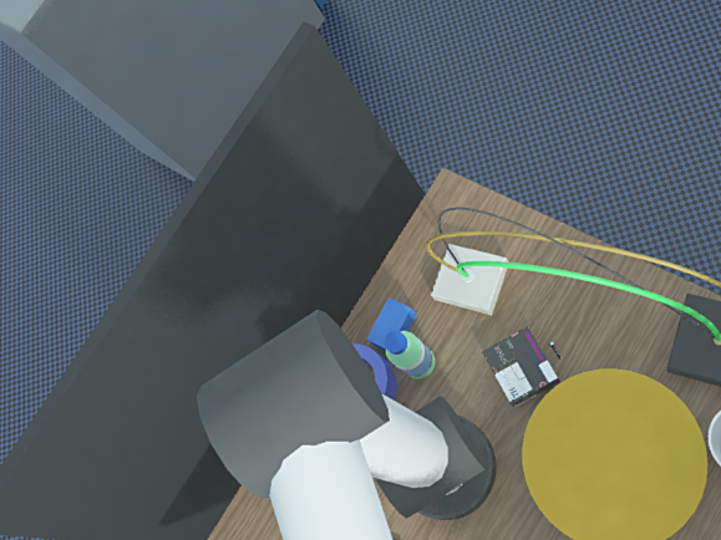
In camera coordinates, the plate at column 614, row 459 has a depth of 43.8 inches.
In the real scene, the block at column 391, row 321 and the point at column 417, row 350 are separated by 3.8 inches, point to point.
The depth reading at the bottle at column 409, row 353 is 45.5 inches.
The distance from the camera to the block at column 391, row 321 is 49.2 inches.
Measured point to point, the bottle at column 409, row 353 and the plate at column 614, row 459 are 11.8 inches apart.
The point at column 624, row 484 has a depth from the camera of 43.2 inches.
